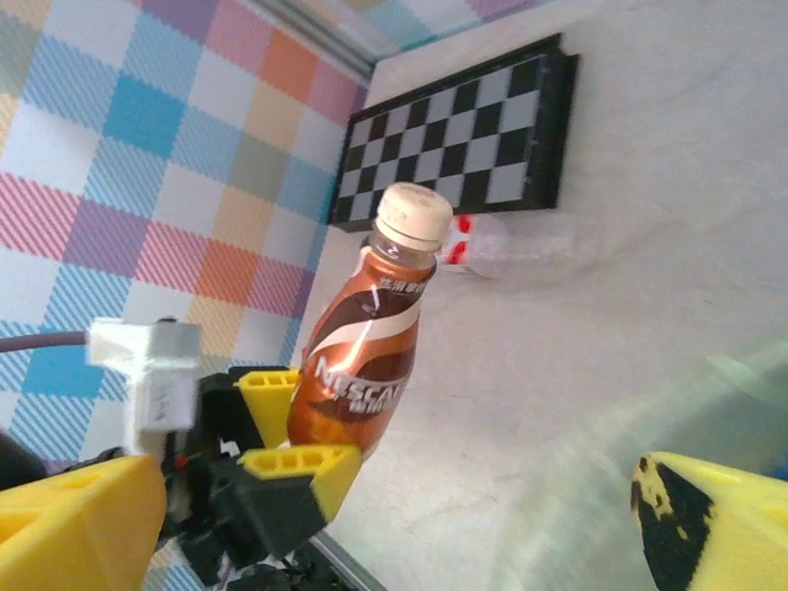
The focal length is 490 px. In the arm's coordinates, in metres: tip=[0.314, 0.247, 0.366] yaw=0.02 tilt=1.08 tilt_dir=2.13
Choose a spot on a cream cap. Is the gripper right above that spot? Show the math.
Cream cap: at (414, 216)
Going straight down, the gripper lands at: (761, 491)
Error right in the image ~ -0.047 m
Error up in the image ~ 0.108 m
Image right, in the arm's axes = (cos(yaw), sin(yaw)) = (cos(0.02), sin(0.02)) = (1.000, 0.020)
Image up, in the arm's axes = (-sin(yaw), cos(yaw)) = (-0.020, 1.000)
Move = error right * image right + error up * image up = -0.047 * (1.000, 0.020) + 0.108 * (-0.020, 1.000) = (-0.049, 0.107) m
New position = tip + move = (0.314, 0.247) + (-0.049, 0.107) = (0.265, 0.354) m
Length of the move = sqrt((-0.049)**2 + 0.107**2) = 0.118 m
Lined up (within 0.02 m)? 0.118 >= 0.02, so no
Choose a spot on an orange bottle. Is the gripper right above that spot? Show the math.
Orange bottle: at (360, 353)
Going straight down, the gripper lands at: (761, 491)
Error right in the image ~ -0.100 m
Error up in the image ~ 0.063 m
Image right, in the arm's axes = (cos(yaw), sin(yaw)) = (cos(0.02), sin(0.02)) = (1.000, 0.020)
Image up, in the arm's axes = (-sin(yaw), cos(yaw)) = (-0.020, 1.000)
Move = error right * image right + error up * image up = -0.100 * (1.000, 0.020) + 0.063 * (-0.020, 1.000) = (-0.101, 0.061) m
New position = tip + move = (0.314, 0.247) + (-0.101, 0.061) = (0.213, 0.308) m
Length of the move = sqrt((-0.101)**2 + 0.061**2) = 0.118 m
Lined up (within 0.02 m)? 0.118 >= 0.02, so no
